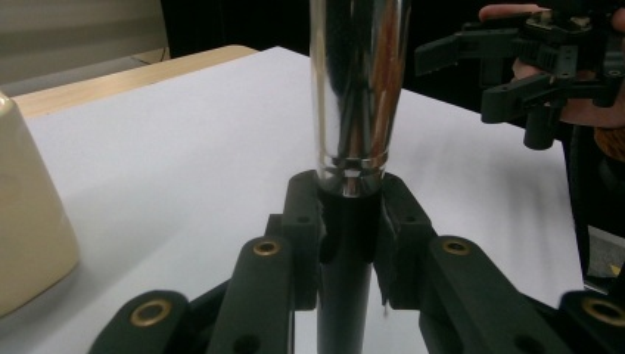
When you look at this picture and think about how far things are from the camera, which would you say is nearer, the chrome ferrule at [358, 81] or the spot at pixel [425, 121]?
chrome ferrule at [358, 81]
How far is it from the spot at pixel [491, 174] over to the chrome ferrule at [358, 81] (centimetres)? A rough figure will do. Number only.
36
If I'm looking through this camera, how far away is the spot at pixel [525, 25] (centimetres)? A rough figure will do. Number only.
25
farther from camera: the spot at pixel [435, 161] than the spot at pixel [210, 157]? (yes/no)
Yes
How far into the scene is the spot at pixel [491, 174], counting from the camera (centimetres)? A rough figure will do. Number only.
36
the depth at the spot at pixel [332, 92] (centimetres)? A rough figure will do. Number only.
6
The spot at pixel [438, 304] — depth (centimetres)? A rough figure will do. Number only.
6
